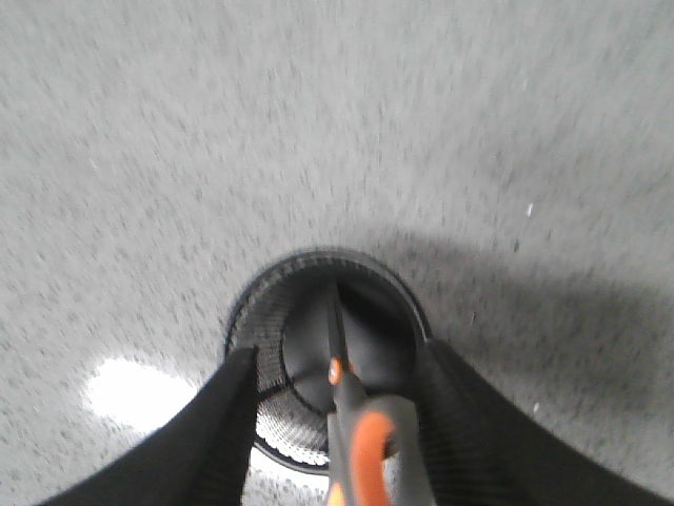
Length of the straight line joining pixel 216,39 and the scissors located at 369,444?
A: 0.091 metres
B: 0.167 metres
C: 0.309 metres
C
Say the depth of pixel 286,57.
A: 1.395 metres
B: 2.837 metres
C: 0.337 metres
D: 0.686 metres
C
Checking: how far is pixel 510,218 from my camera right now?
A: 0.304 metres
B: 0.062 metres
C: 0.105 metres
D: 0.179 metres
A
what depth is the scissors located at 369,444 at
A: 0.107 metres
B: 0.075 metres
A
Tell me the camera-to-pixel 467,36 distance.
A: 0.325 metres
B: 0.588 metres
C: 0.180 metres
A
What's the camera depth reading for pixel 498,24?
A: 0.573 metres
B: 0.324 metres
B
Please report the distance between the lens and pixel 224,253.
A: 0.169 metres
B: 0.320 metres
B
